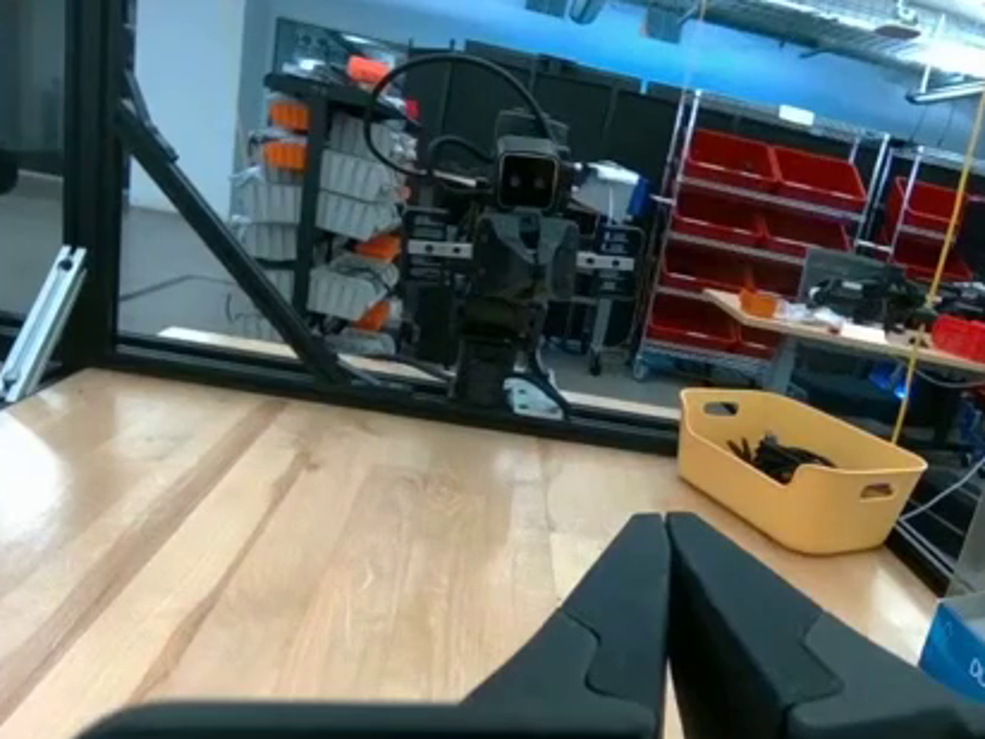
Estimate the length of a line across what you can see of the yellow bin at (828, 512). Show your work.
Actual size ≈ 20.2 cm
Opposite edges: (681, 421), (895, 522)
Size in pixels = √((895 - 681)² + (522 - 421)²) = 237 px
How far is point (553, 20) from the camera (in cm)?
466.7
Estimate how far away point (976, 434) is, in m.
4.10
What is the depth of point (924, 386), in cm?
365.5
